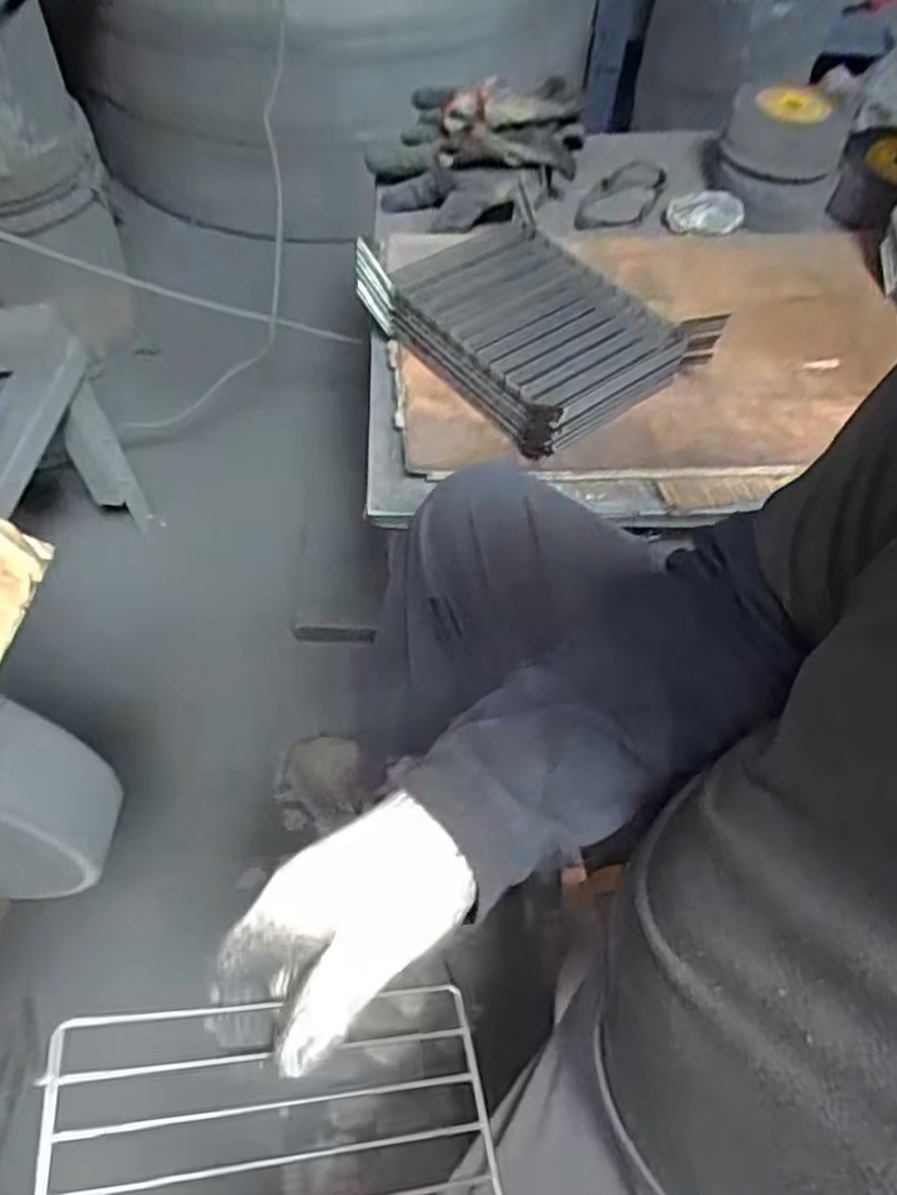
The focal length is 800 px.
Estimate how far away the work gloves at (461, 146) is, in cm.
95.5
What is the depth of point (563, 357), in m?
0.754
